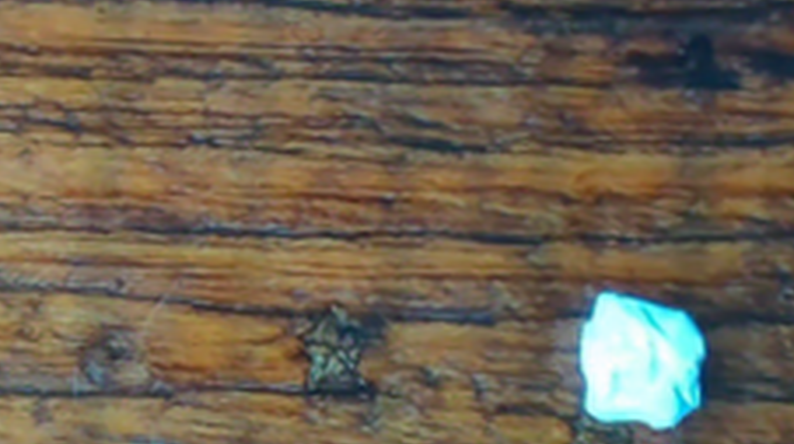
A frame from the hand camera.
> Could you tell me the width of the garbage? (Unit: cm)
3.4 centimeters
